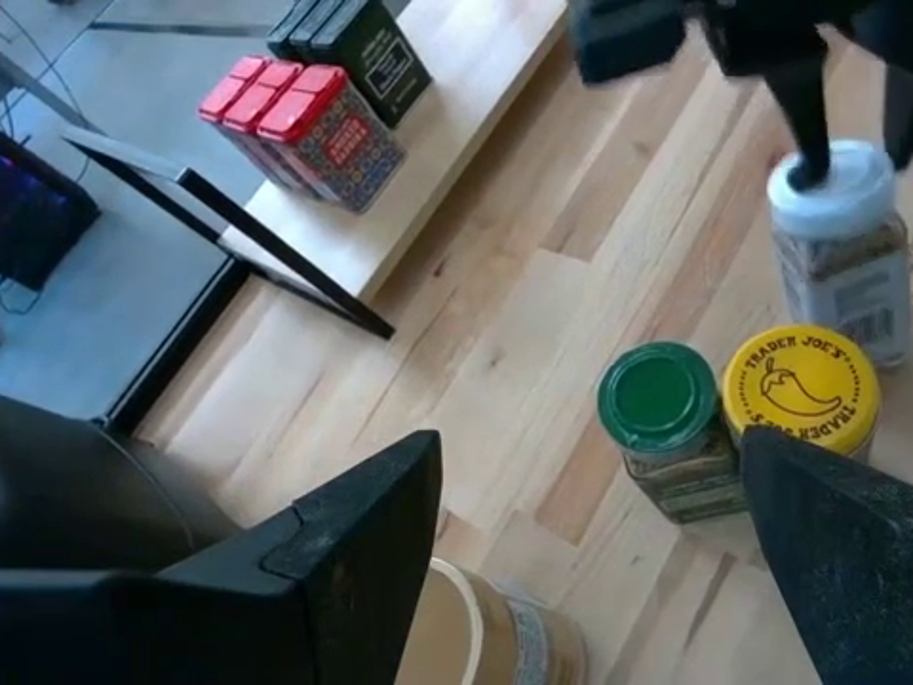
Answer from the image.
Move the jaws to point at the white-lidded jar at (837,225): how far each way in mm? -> right by 106 / up by 20
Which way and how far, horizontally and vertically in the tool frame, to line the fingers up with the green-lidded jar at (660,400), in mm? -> right by 38 / down by 39
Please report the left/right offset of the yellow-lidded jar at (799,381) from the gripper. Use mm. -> right by 81
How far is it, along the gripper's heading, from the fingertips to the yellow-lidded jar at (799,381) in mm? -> 93
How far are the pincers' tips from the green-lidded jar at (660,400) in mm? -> 121
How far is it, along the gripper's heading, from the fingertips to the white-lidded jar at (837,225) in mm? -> 136
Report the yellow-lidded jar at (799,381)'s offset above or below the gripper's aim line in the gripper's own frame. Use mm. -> down by 25
